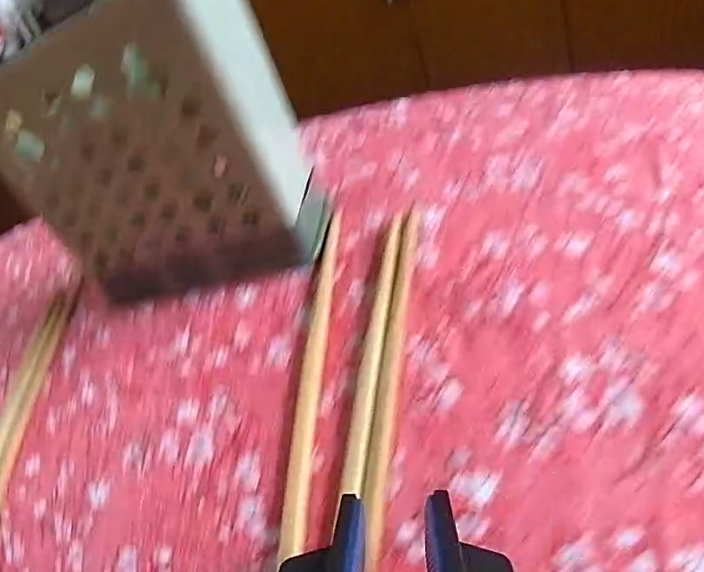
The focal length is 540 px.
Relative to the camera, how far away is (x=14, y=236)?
42.6cm

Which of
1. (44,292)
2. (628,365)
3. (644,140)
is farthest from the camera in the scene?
(44,292)

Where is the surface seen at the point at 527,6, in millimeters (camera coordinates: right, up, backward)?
(399, 690, -1131)

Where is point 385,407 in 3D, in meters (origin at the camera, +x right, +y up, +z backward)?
(0.010, -0.038, -0.169)

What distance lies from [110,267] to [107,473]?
0.355 ft

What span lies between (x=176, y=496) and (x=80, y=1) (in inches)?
77.28

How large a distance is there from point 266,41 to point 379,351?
1239 millimetres

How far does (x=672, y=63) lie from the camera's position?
1169 mm

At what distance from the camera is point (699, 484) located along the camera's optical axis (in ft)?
0.39

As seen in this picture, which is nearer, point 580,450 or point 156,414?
point 580,450

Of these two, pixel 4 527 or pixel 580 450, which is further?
pixel 4 527

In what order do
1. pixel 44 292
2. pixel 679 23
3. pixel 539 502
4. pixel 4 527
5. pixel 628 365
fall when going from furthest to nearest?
pixel 679 23, pixel 44 292, pixel 4 527, pixel 628 365, pixel 539 502

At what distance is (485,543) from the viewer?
13.0 centimetres

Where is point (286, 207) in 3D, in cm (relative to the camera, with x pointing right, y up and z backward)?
(-2.7, 3.3, -22.4)

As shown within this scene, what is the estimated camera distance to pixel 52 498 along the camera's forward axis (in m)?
0.19

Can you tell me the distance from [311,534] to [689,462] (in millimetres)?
114

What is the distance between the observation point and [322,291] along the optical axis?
0.22 metres

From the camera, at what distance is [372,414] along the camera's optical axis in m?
0.17

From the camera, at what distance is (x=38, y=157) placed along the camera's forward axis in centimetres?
20.5

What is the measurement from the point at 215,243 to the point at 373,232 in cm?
7.1

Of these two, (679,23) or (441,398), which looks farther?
(679,23)

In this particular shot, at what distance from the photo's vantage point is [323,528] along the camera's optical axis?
148 millimetres

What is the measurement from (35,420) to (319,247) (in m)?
0.17
